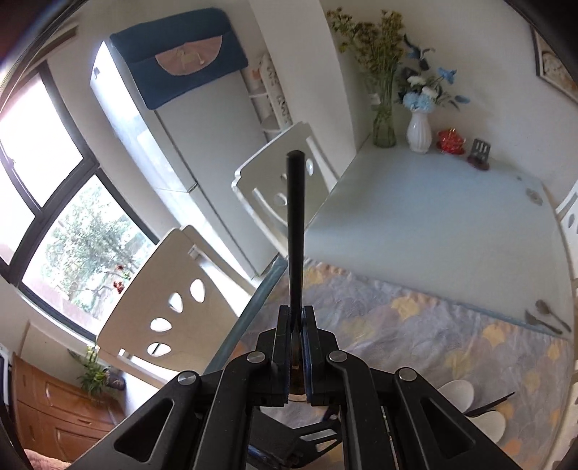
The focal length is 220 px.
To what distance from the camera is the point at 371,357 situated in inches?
12.23

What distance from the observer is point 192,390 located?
0.195 feet

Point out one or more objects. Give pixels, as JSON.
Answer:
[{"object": "black-handled utensil", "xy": [295, 231]}]

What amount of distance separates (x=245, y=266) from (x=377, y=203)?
869 mm

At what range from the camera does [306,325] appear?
0.10 metres

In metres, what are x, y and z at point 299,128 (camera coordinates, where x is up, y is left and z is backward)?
(0.391, -0.029, -0.602)

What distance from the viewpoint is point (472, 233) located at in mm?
389

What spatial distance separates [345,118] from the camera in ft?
2.01

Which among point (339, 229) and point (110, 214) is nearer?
point (339, 229)

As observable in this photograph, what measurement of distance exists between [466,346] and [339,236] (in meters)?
0.35

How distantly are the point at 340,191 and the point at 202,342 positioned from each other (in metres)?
0.54

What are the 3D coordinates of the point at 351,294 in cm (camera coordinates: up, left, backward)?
(-7.0, -11.0, -38.8)

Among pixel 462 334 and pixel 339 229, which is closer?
pixel 462 334

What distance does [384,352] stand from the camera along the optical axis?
0.31m

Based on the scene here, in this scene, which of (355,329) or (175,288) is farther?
(175,288)

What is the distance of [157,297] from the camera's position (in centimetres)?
39.7

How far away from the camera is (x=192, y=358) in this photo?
464 mm

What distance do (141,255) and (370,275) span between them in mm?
3050
